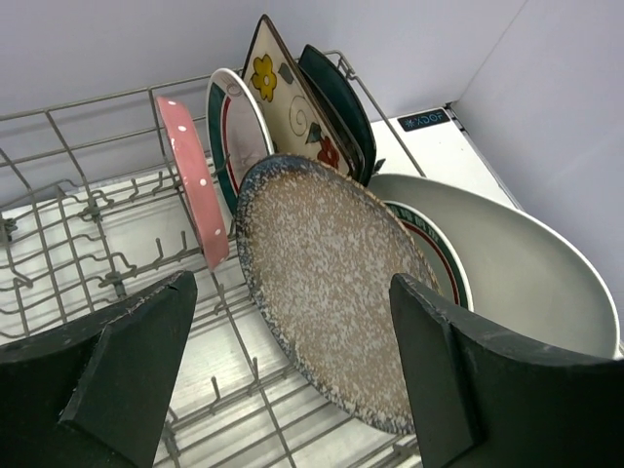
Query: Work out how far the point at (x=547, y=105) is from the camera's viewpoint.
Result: Around 61.3 centimeters.
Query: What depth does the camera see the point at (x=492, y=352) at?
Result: Around 6.9 centimeters.
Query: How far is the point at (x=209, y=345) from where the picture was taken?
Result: Around 47.0 centimeters.
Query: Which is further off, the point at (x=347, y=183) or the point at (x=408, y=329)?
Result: The point at (x=347, y=183).
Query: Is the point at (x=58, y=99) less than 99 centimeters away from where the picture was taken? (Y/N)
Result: Y.
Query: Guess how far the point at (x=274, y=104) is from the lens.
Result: Around 42.9 centimeters.
